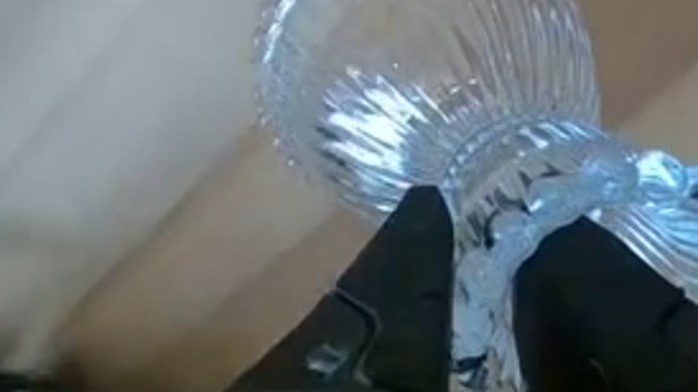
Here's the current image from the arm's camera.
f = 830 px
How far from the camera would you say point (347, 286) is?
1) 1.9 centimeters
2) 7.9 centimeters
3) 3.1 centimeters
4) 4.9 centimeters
2
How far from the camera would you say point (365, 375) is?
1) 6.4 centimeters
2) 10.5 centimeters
1
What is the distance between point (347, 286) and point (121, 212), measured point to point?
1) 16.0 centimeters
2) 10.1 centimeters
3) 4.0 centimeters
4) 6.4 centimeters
1
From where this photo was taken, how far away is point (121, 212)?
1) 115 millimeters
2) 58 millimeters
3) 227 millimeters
3
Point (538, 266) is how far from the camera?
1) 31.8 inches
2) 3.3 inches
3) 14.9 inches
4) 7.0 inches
2
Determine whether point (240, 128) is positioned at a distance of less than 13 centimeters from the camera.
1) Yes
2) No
2
